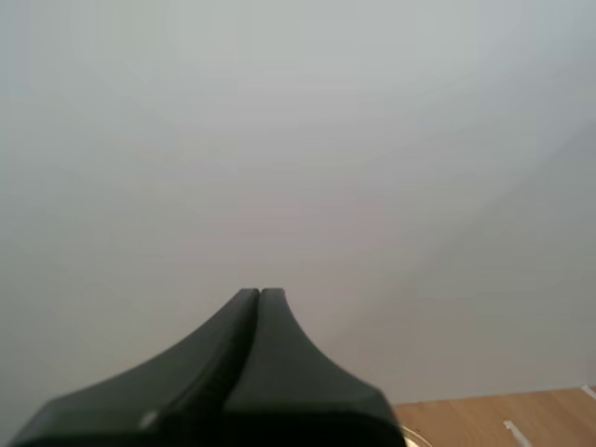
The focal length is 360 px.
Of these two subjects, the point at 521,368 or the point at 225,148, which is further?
the point at 521,368

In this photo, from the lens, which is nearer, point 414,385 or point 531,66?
point 531,66

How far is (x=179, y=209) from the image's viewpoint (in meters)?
0.501

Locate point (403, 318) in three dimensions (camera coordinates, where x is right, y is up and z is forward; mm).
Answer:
(150, -145, 547)

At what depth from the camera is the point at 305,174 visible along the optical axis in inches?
19.79

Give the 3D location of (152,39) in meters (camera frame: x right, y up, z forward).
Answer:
(-0.194, 0.234, 0.458)

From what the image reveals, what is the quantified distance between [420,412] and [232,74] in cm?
56.2

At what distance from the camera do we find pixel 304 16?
46.5 centimetres

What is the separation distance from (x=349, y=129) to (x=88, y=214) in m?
0.376

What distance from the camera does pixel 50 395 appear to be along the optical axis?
1.771 ft

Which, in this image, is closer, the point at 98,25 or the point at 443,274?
the point at 98,25

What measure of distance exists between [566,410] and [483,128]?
1.438 ft

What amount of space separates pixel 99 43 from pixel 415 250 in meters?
0.507

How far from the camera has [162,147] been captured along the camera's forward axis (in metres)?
0.484

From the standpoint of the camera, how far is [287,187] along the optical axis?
50.4 cm

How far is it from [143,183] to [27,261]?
198mm

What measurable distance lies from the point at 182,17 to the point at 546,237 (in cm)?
59.4

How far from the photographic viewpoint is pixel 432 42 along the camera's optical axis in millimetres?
480

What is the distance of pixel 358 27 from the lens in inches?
18.56

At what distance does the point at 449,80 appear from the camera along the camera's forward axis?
0.491 meters

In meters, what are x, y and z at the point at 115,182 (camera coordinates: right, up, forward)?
(-0.256, 0.055, 0.488)
